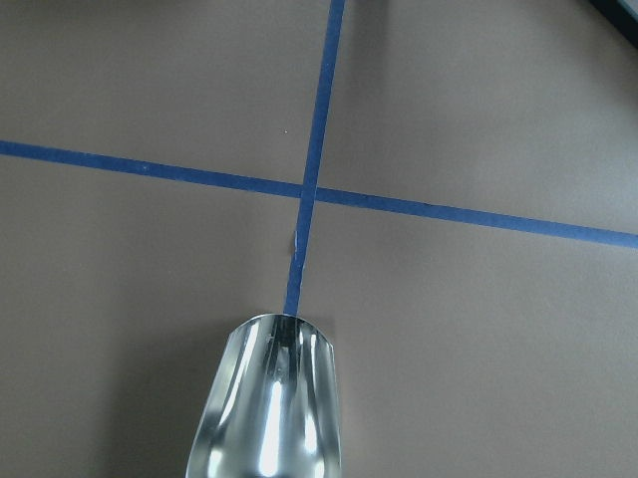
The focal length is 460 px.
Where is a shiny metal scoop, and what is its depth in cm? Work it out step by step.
Pixel: (269, 423)
Endpoints: (209, 395), (336, 395)
Span in pixels = 336 − 209 = 127 px
Real span ≈ 8.6 cm
Distance from the camera = focal length × real span ÷ span in pixels = 460 × 8.6 ÷ 127 = 31.1 cm
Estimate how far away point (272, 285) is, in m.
0.333
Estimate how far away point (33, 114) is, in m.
0.329
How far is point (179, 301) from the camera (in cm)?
33.0
